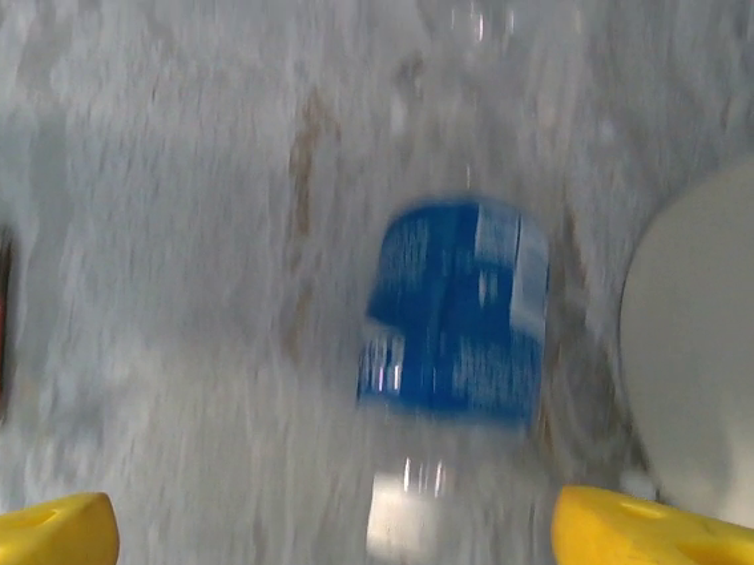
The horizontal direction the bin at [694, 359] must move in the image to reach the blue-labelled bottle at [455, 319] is left.
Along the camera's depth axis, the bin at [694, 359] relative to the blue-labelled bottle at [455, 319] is farther.
